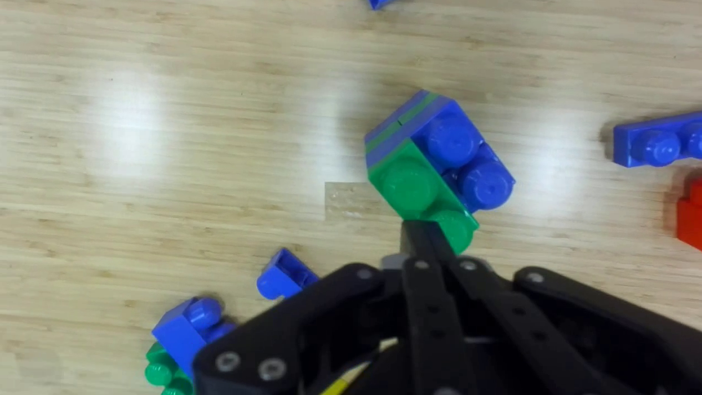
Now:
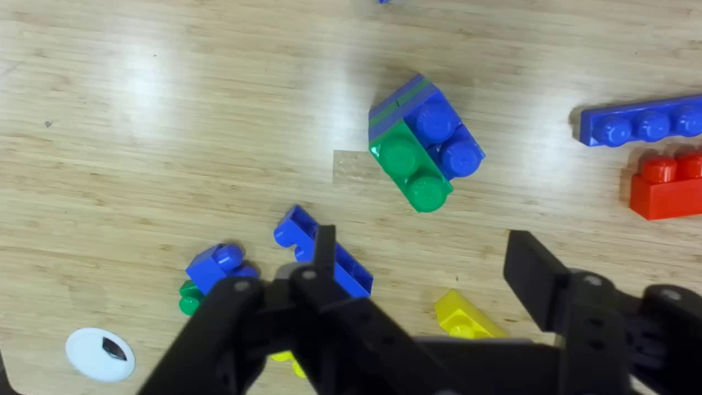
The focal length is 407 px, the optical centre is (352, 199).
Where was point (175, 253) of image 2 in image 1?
[141, 310]
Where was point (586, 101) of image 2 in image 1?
[620, 114]
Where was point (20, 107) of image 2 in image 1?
out of view
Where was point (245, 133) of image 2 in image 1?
[220, 167]
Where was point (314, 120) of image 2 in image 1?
[301, 148]
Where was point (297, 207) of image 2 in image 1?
[284, 251]
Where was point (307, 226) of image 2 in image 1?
[296, 273]
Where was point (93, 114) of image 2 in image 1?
[41, 150]
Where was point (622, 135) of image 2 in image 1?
[669, 151]
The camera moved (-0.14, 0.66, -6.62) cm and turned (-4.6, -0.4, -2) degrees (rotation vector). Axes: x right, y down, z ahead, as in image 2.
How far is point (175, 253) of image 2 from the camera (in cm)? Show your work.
Match in image 1: (141, 310)
Lens distortion: small
Without the rotation = (141, 310) rotated by (4.6, 0.4, 2) degrees = (145, 268)
Disparity in x = 145 − 175 = -30 px
Pixels from centre = 145 − 352 = -207 px
Depth = (focal length × move right − pixels from centre × move ahead) / disparity = (407 × (-0.14) − (-207) × (-6.62)) / (-30) = (-56.98 − 1370.34) / (-30) = -1427.32 / (-30) = 47.6 cm
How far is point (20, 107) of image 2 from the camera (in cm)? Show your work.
Match in image 1: out of view, so can't triangulate
Depth by eye ≈ 41.9 cm
